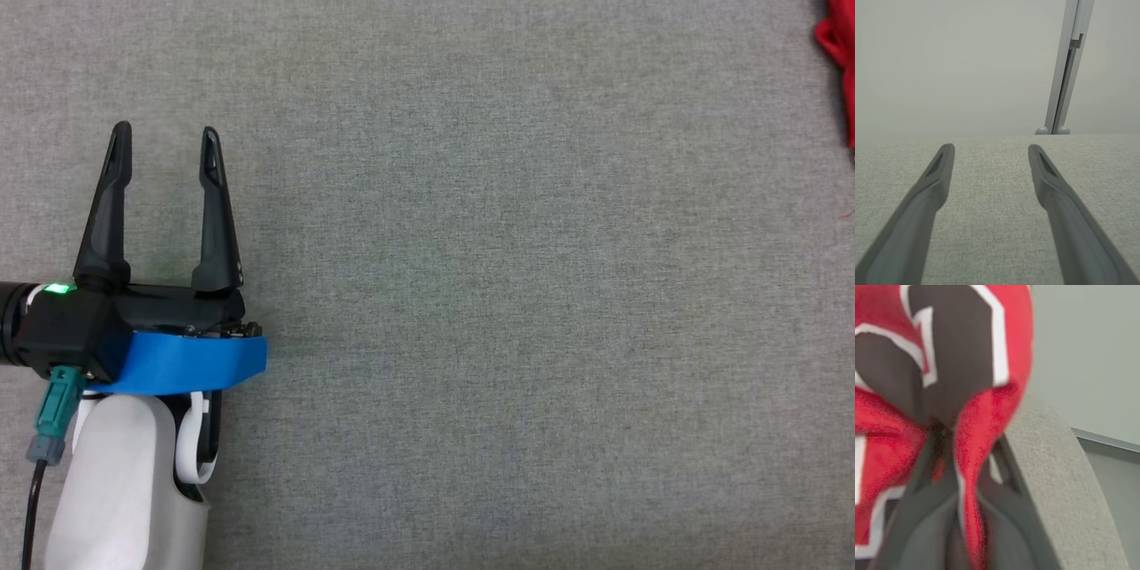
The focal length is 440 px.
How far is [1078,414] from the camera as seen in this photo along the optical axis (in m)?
0.735

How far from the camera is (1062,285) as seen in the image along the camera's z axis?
0.516 metres

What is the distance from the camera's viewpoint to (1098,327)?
57.7 centimetres

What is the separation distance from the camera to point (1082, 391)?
2.240 feet

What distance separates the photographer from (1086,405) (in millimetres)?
715

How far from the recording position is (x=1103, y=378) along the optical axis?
2.182 feet

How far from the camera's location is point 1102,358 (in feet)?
2.049

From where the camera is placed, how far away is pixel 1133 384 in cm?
68.1
